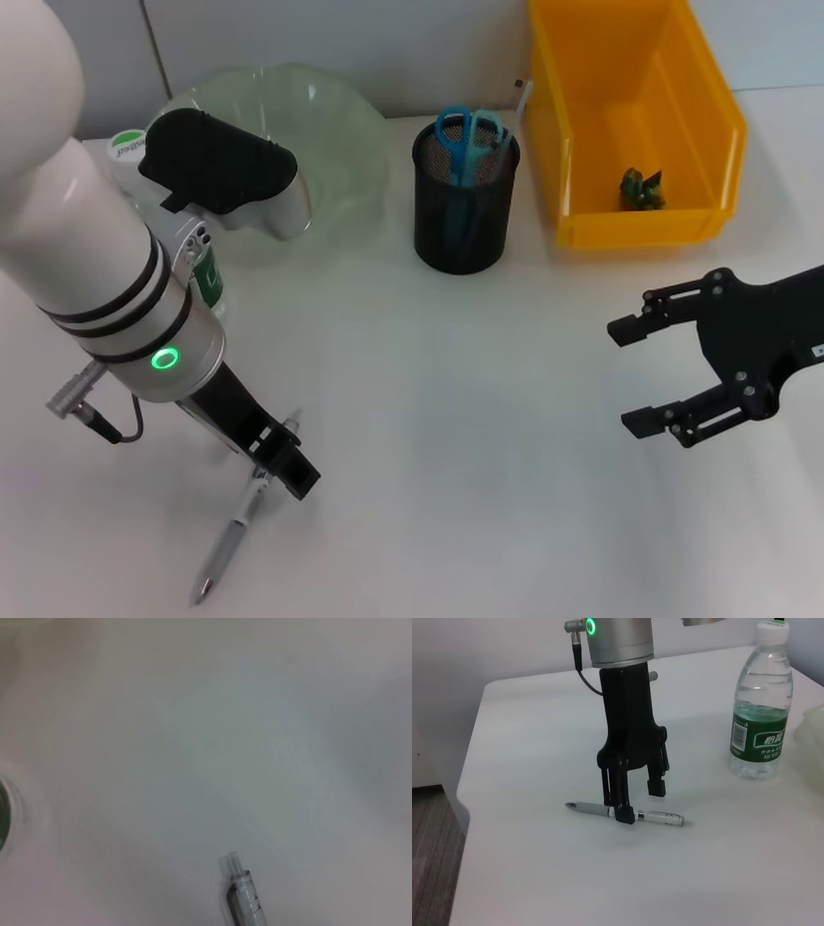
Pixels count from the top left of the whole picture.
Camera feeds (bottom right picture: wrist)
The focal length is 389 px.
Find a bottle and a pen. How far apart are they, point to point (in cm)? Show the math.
Bottle: at (761, 707), depth: about 42.2 cm
Pen: at (660, 817), depth: about 42.4 cm
Offset across the image: about 16.2 cm
Depth offset = 42.4 - 42.2 = 0.2 cm
Total distance = sqrt(offset across the image^2 + depth offset^2) = sqrt(16.2^2 + 0.2^2) = 16.2 cm
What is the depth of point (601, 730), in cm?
60.8
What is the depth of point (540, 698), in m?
0.72
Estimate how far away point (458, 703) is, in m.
0.82
